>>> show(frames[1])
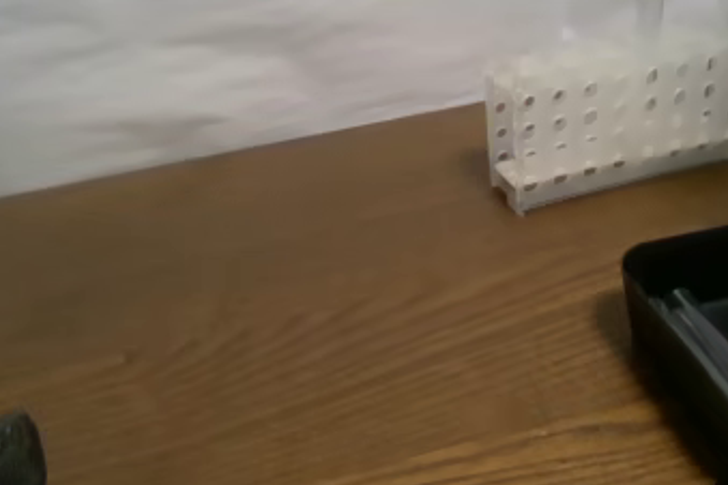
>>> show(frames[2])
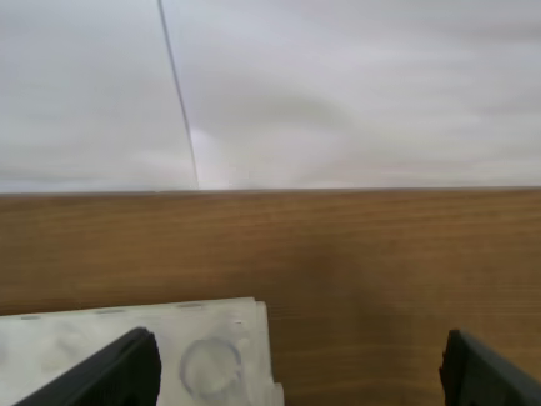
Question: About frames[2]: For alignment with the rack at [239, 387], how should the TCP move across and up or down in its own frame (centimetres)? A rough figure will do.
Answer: left by 2 centimeters, then down by 5 centimeters

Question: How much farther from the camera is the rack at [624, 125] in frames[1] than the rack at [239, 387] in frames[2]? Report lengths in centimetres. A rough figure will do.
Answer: 32 centimeters

